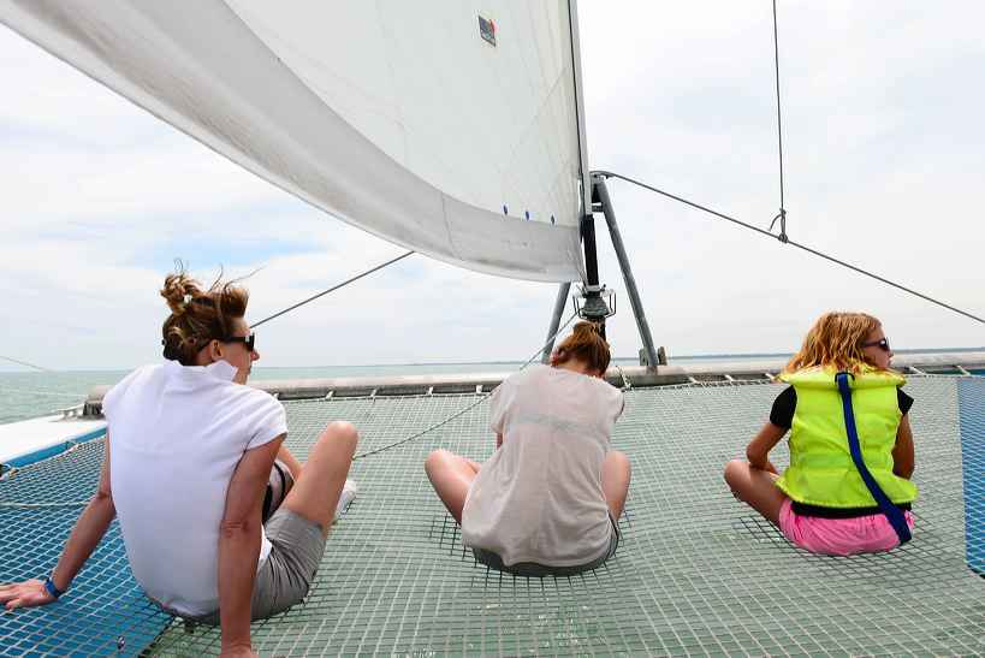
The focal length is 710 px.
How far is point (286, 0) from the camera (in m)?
1.56
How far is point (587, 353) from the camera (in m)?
2.18
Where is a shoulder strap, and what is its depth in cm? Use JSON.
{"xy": [864, 469], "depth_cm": 210.6}
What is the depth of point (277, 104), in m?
1.54
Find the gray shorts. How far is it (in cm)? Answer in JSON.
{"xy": [283, 565], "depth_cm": 188.3}
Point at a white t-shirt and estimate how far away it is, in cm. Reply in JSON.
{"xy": [182, 472], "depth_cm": 162.2}
